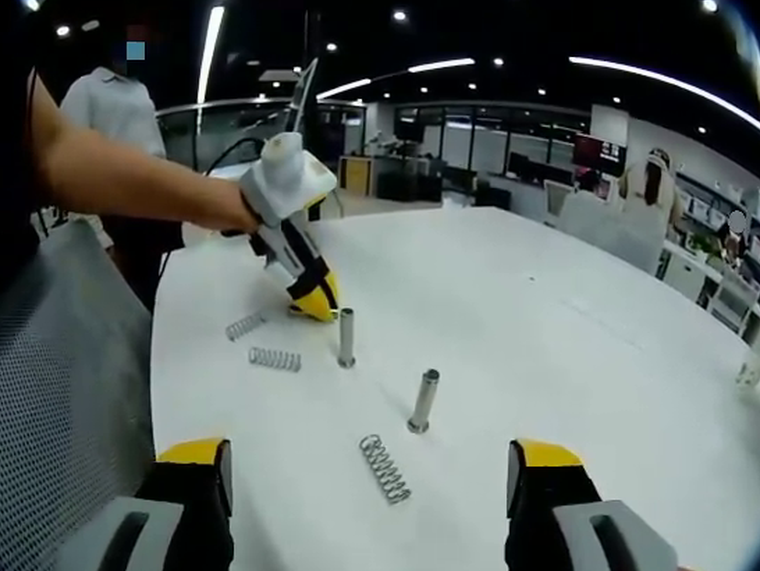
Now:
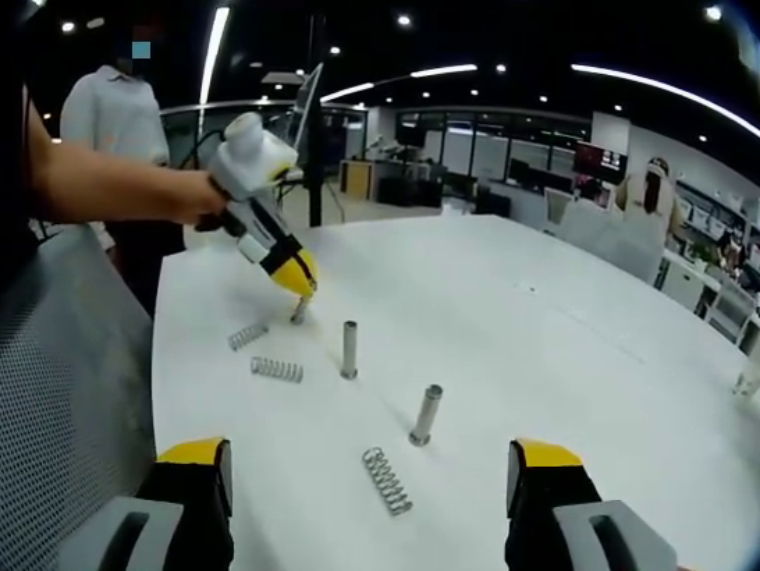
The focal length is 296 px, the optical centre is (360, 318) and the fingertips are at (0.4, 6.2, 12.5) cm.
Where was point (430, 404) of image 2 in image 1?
[428, 389]
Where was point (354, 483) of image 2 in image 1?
[351, 472]
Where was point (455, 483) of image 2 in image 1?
[454, 471]
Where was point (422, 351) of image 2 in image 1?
[420, 339]
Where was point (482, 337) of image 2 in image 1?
[481, 325]
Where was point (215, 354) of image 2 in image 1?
[213, 346]
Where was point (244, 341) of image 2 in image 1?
[241, 332]
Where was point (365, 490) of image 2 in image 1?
[362, 479]
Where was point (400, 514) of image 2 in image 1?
[398, 503]
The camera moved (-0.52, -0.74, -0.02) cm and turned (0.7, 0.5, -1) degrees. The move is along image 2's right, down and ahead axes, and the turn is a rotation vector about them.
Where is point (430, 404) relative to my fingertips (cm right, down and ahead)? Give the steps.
In image 1: (428, 389)
Lens distortion: too large to triangulate
Depth ≈ 19.2 cm
Right of the camera ≈ 4.8 cm
Down from the camera ≈ 5.9 cm
From the fingertips = (right, down, depth) - fingertips = (4.8, 5.9, 19.2) - (0.4, 6.2, 12.5) = (4.4, -0.3, 6.7) cm
Would closing now pinch that exact spot? no
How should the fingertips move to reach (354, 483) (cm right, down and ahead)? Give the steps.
In image 1: (351, 472)
Lens distortion: too large to triangulate
Depth ≈ 18.3 cm
Right of the camera ≈ -0.5 cm
Down from the camera ≈ 11.5 cm
From the fingertips = (right, down, depth) - fingertips = (-0.5, 11.5, 18.3) - (0.4, 6.2, 12.5) = (-0.9, 5.3, 5.8) cm
Would closing now pinch that exact spot? no
